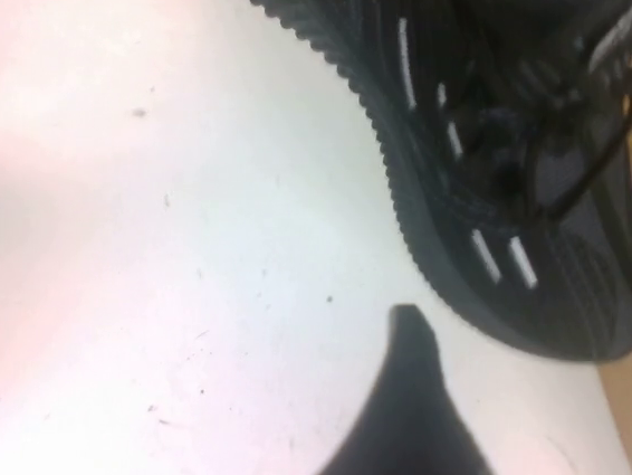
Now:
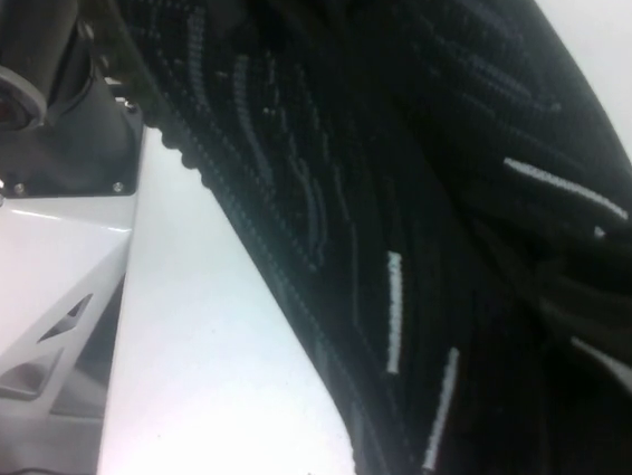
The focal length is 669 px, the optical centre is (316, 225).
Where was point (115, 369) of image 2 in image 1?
out of view
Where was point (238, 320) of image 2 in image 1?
[67, 276]
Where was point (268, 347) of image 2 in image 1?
[99, 296]
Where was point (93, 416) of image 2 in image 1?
out of view
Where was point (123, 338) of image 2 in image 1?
out of view
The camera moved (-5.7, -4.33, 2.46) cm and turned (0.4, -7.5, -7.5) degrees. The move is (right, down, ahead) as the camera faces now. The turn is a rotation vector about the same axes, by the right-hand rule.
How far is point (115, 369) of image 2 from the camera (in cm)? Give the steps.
In image 1: out of view, so can't triangulate
Depth by eye ≈ 43.2 cm
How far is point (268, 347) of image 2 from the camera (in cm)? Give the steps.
In image 1: (99, 296)
Lens distortion: small
Corrected for the turn = (99, 296) rotated by (-0.4, 7.5, 7.5) degrees = (185, 276)
Disparity in x = 185 − 268 = -83 px
Pixels from centre = 185 − 316 = -131 px
Depth = (focal length × move right − pixels from centre × move ahead) / disparity = (669 × (-5.7) − (-131) × 2.46) / (-83) = (-3813.3 − (-322.26)) / (-83) = -3491.04 / (-83) = 42.1 cm
